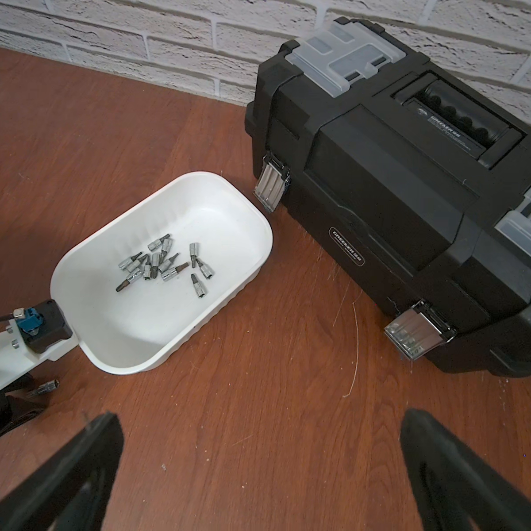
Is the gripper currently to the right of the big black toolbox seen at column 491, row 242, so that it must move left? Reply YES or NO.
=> NO.
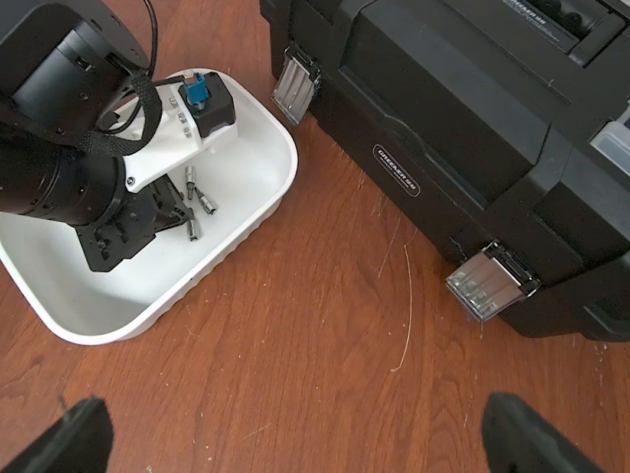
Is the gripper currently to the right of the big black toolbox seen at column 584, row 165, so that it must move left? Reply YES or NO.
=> NO.
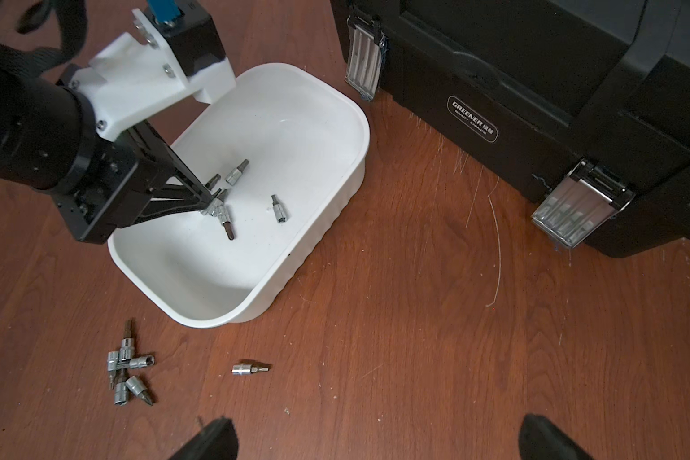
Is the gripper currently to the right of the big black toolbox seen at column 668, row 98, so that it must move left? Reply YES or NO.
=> NO.
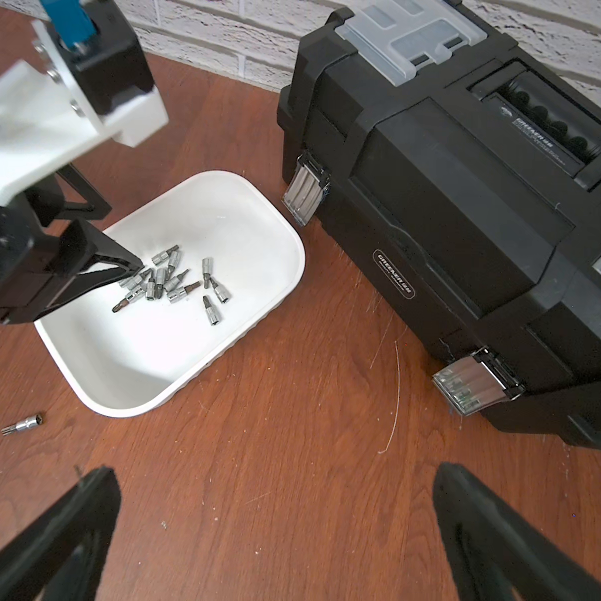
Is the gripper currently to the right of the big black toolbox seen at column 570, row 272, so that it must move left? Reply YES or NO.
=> NO.
